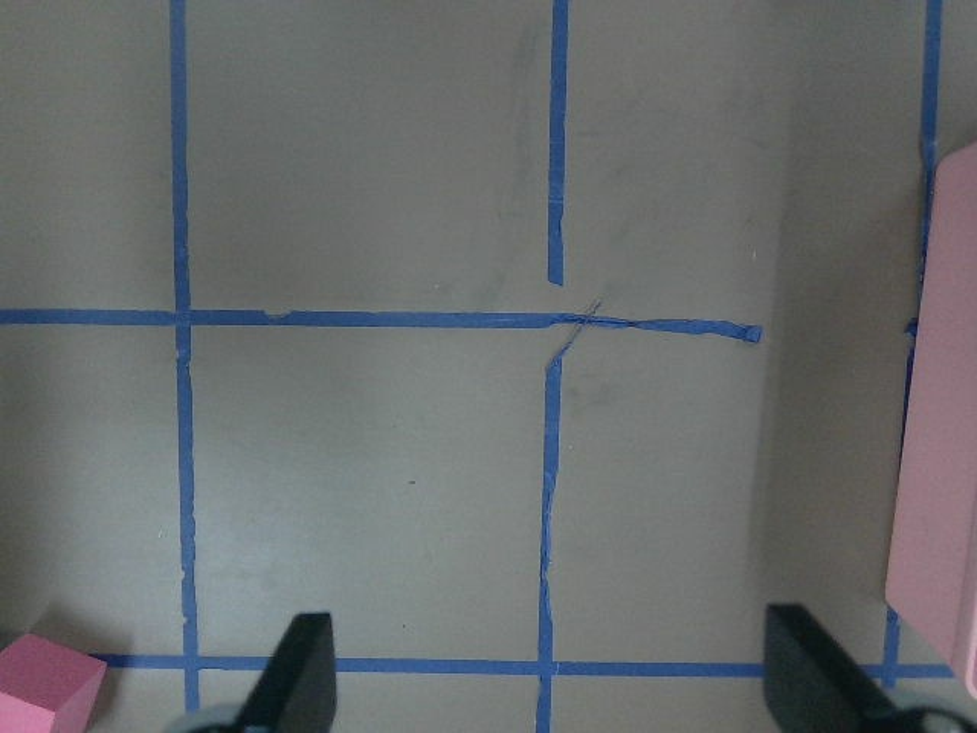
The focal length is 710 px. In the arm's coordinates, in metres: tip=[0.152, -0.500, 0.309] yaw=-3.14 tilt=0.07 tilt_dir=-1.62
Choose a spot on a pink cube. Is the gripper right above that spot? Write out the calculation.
Pink cube: at (49, 683)
Going straight down, the gripper lands at: (513, 441)
Gap right in the image ≈ -0.294 m
Gap up in the image ≈ -0.143 m
Image right, in the arm's axes = (cos(yaw), sin(yaw)) = (cos(-3.14), sin(-3.14)) = (-1.000, -0.002)
Image up, in the arm's axes = (-sin(yaw), cos(yaw)) = (0.002, -1.000)
Move = gap right × image right + gap up × image up = -0.294 × (-1.000, -0.002) + (-0.143) × (0.002, -1.000) = (0.294, 0.144) m
Target = tip + move = (0.152, -0.500) + (0.294, 0.144) = (0.446, -0.356) m
Length of the move = √(0.294² + 0.144²) = 0.327 m
Lined up (within 0.02 m)? 0.327 ≥ 0.02, so no
